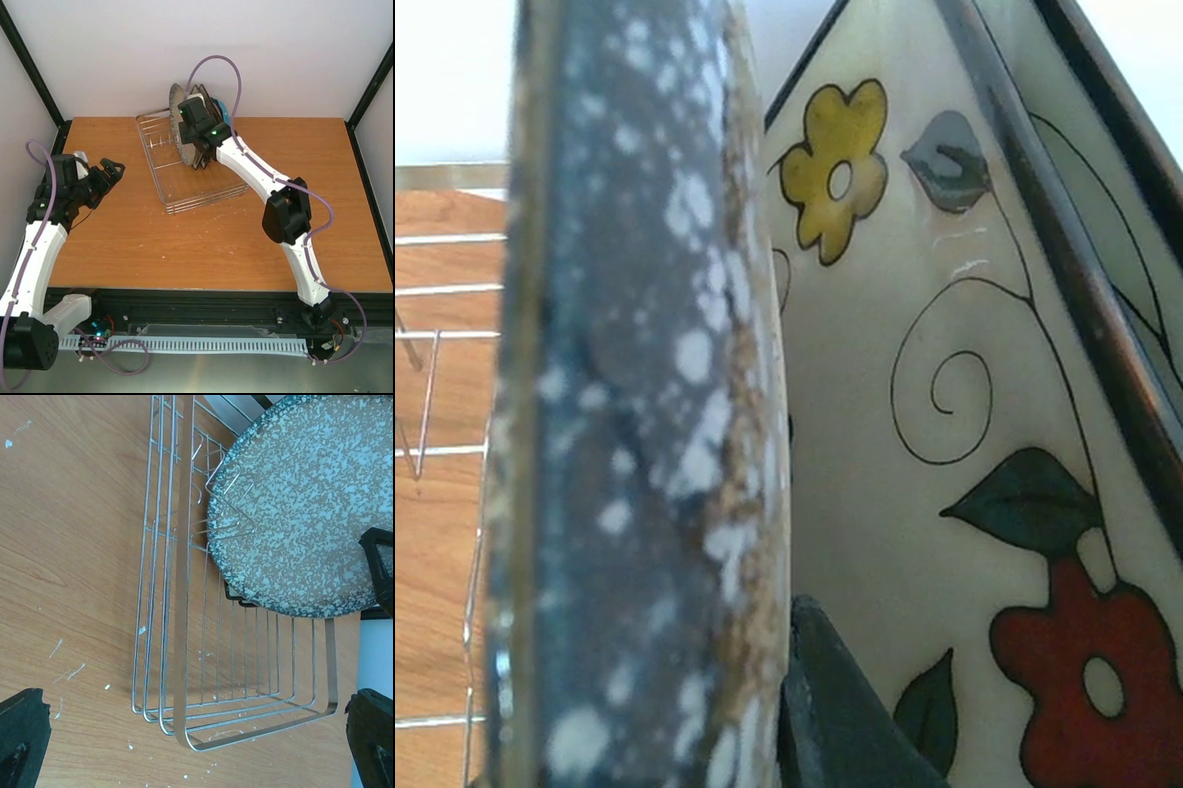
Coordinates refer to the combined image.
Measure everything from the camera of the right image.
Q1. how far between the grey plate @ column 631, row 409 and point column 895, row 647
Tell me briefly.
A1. I get 0.120m.

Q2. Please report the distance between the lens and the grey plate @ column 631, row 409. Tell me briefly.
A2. The camera is 0.051m from the grey plate @ column 631, row 409.

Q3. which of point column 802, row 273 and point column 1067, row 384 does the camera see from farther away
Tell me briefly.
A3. It would be point column 802, row 273.

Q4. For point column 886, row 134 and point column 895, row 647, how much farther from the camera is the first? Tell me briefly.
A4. Close to 0.025m.

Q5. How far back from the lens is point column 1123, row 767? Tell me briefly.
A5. Approximately 0.104m.

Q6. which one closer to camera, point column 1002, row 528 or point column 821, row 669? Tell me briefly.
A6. Point column 821, row 669 is in front.

